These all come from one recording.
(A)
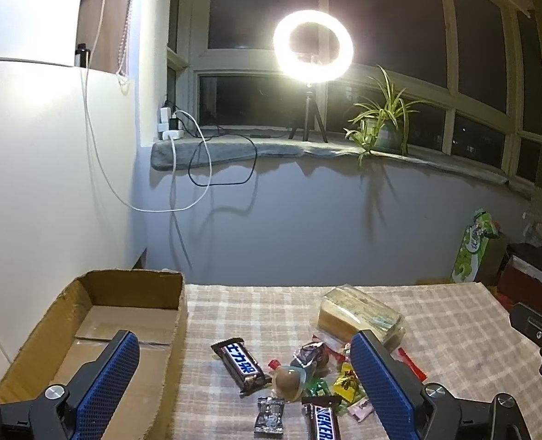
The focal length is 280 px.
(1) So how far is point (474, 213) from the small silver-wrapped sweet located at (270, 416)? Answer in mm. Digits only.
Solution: 1039
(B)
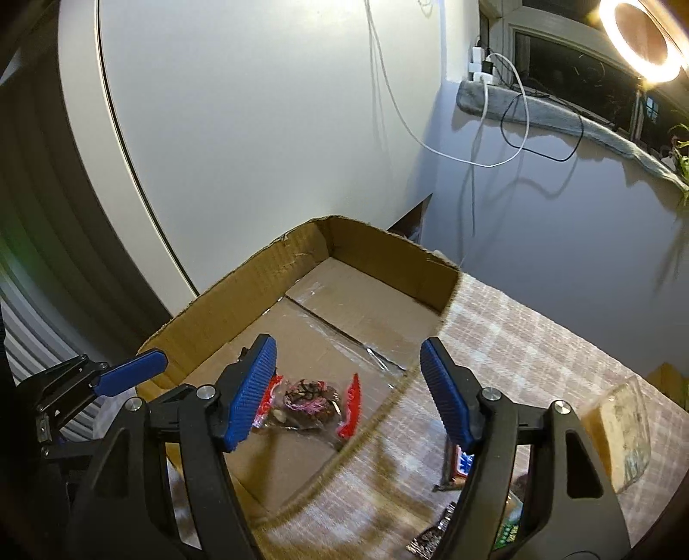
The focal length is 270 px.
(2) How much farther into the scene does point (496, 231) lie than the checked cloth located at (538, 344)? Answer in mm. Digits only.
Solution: 398
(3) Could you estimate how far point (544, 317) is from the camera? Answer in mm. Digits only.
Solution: 234
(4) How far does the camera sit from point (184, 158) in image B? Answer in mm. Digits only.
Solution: 201
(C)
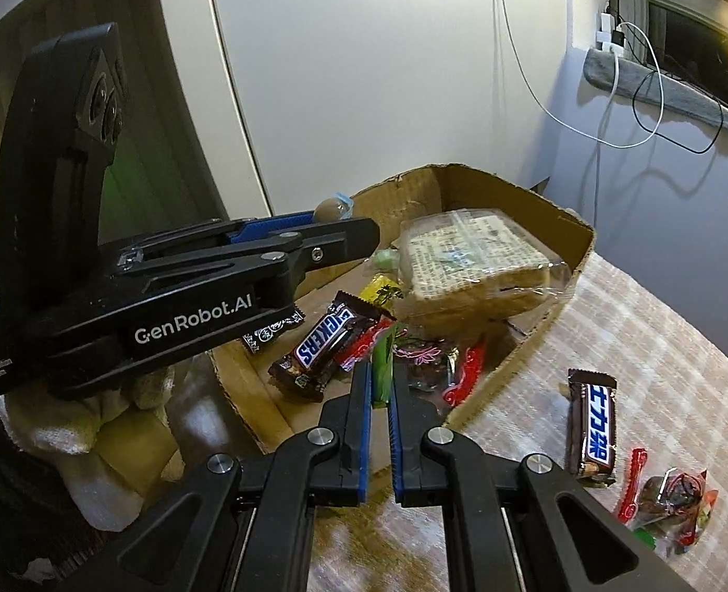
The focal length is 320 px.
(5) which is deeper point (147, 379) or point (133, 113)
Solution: point (133, 113)
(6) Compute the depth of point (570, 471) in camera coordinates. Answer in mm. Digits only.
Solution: 134
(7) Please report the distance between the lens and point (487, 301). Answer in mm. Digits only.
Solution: 160
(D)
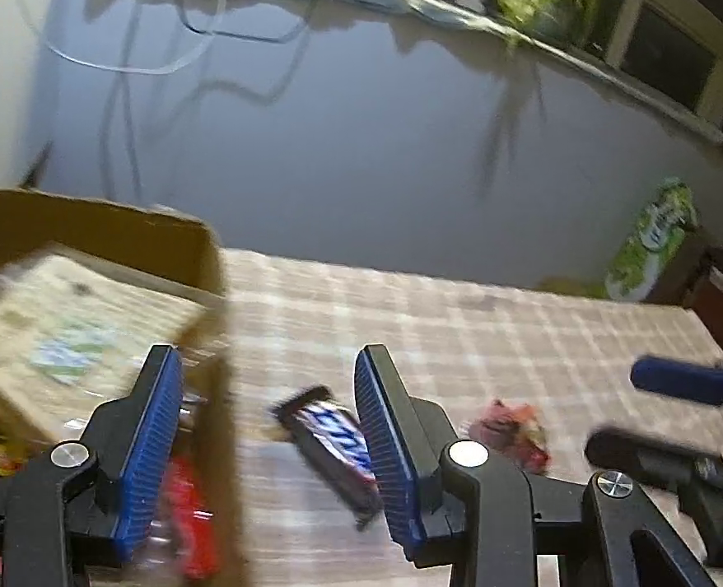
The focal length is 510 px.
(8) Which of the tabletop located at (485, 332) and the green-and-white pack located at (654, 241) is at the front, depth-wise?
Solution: tabletop
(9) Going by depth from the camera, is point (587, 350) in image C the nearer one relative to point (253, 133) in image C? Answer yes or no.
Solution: yes
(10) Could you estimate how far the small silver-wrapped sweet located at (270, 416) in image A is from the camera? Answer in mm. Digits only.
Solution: 226
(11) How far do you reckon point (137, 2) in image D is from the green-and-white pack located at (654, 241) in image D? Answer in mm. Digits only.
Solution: 1025
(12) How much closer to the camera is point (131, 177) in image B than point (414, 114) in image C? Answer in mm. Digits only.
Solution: 153
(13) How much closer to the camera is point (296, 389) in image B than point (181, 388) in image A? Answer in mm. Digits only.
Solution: 77
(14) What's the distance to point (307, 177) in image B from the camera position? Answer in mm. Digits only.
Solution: 337
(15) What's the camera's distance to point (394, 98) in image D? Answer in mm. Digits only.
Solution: 712
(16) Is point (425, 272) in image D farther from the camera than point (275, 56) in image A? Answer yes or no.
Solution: no
